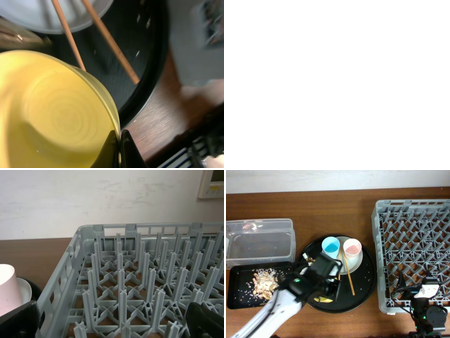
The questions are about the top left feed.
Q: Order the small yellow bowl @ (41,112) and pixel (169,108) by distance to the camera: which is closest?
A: the small yellow bowl @ (41,112)
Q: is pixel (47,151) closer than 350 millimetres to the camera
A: yes
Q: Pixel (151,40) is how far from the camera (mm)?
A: about 255 millimetres
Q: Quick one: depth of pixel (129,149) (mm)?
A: about 68 millimetres
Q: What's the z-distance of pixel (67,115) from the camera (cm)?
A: about 13.7 centimetres
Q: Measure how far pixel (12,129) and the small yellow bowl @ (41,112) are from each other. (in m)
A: about 0.027 metres
